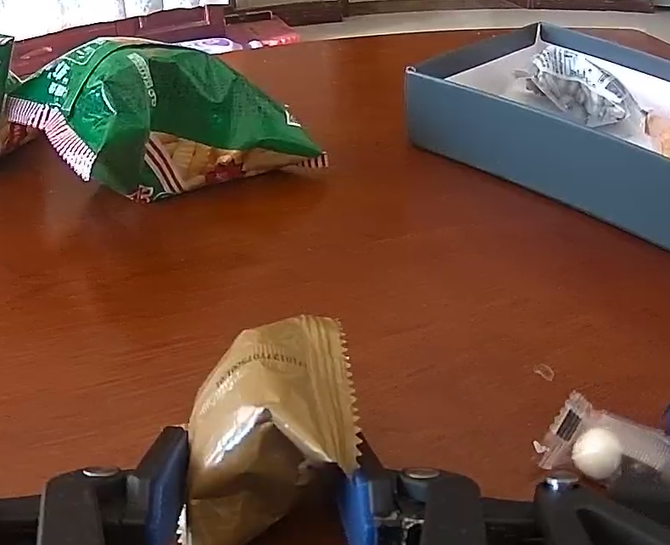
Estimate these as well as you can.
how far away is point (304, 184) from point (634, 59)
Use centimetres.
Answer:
That's roughly 24.7cm.
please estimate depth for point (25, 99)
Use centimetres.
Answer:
It's about 27.1cm away.
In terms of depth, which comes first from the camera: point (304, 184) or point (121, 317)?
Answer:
That's point (121, 317).
